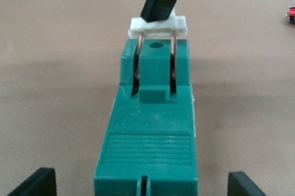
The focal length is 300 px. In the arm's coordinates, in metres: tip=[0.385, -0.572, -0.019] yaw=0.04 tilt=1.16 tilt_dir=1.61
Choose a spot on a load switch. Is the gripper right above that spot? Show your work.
Load switch: pixel (148, 147)
Spot straight below the gripper: (143, 182)
Offset right in the image ≈ 0.004 m
Offset up in the image ≈ -0.015 m (as if seen from straight overhead; perspective puts the point's pixel above the landing spot)
Image right, in the arm's axes = (cos(yaw), sin(yaw)) = (cos(0.04), sin(0.04)) = (0.999, 0.040)
Image up, in the arm's axes = (-sin(yaw), cos(yaw)) = (-0.040, 0.999)
Move = offset right * image right + offset up * image up = 0.004 * (0.999, 0.040) + (-0.015) * (-0.040, 0.999) = (0.005, -0.015) m
New position = tip + move = (0.385, -0.572) + (0.005, -0.015) = (0.390, -0.587) m
Distance to move = sqrt(0.005^2 + (-0.015)^2) = 0.016 m
Lined up (within 0.02 m)? 0.016 < 0.02, so yes
